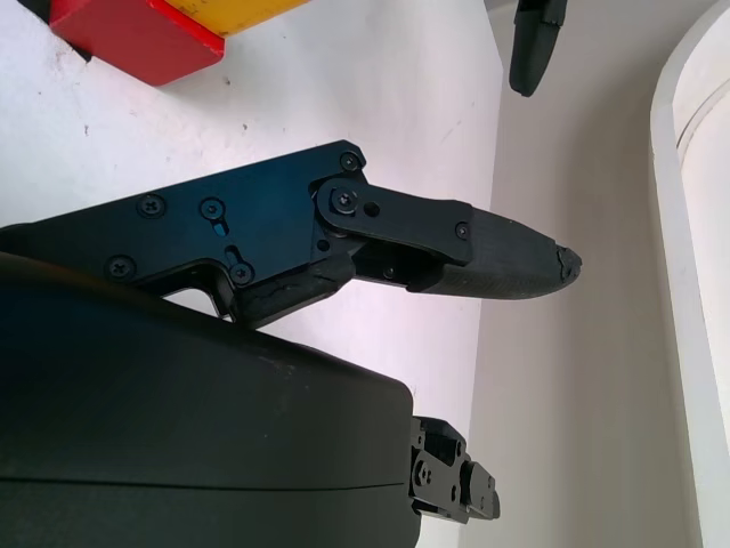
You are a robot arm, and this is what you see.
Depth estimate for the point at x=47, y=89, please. About 172mm
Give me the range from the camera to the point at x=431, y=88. About 530mm
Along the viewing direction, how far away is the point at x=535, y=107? About 1030mm
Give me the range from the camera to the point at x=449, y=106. About 582mm
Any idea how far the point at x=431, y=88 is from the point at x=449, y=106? About 60mm
